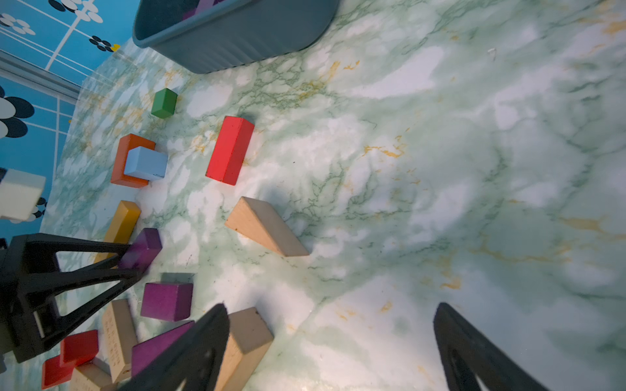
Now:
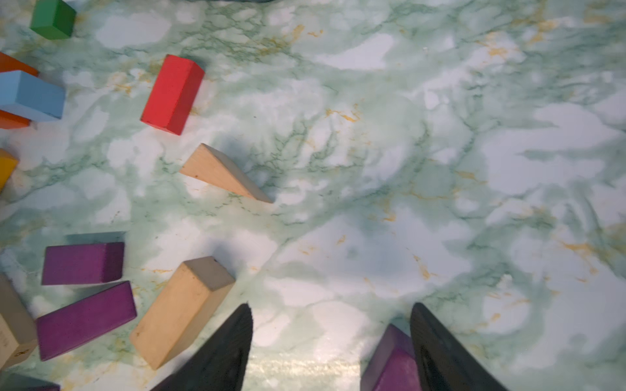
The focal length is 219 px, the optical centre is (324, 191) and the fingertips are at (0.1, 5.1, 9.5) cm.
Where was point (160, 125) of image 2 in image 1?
[218, 179]
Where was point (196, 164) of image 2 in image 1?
[236, 217]
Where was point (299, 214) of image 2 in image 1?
[336, 269]
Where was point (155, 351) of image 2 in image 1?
out of view
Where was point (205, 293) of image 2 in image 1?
[238, 354]
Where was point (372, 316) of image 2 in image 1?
out of view
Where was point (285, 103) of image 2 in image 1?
[321, 144]
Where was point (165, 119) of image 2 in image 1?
[221, 173]
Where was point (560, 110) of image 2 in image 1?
out of view
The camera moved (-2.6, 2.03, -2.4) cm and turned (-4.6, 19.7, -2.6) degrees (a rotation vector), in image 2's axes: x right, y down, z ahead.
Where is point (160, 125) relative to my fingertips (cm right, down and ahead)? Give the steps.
In image 1: (218, 179)
Lens distortion: small
Corrected for the turn = (218, 179) rotated by (4.6, -19.7, 2.6) degrees = (100, 147)
Shift in x = 100 - 160 = -60 px
Pixels from centre = 100 - 324 = -224 px
Depth = (focal length * move right - pixels from centre * move ahead) / shift = (219 * (-2.6) - (-224) * (-2.4)) / (-60) = (-569.4 - 537.6) / (-60) = -1107 / (-60) = 18.4 cm
Right of the camera: about -13.8 cm
Down from the camera: about -5.2 cm
Offset = (right, down, depth) - fingertips = (-13.8, -5.2, 18.4) - (0.1, 5.1, 9.5) = (-13.9, -10.3, 8.9) cm
Between the fingers? no
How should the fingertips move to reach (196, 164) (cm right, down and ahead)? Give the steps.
In image 1: (236, 217)
Lens distortion: small
Corrected for the turn = (236, 217) rotated by (4.6, -19.7, 2.6) degrees = (130, 196)
Shift in x = 130 - 196 = -66 px
Pixels from centre = 130 - 324 = -194 px
Depth = (focal length * move right - pixels from centre * move ahead) / shift = (219 * (-2.6) - (-194) * (-2.4)) / (-66) = (-569.4 - 465.6) / (-66) = -1035 / (-66) = 15.7 cm
Right of the camera: about -9.2 cm
Down from the camera: about -1.8 cm
Offset = (right, down, depth) - fingertips = (-9.2, -1.8, 15.7) - (0.1, 5.1, 9.5) = (-9.3, -6.9, 6.2) cm
Between the fingers? no
